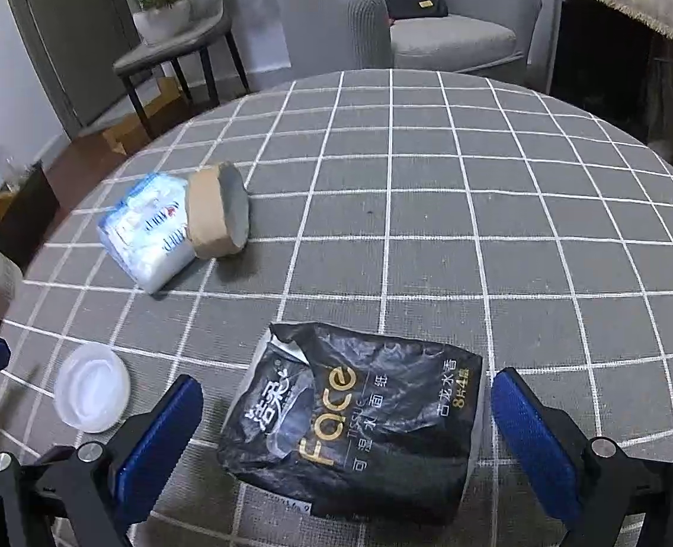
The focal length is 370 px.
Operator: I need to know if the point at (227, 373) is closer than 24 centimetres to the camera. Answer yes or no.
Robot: Yes.
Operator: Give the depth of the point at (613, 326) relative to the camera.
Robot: Approx. 11.7 centimetres.
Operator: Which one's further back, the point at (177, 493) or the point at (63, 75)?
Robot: The point at (63, 75).
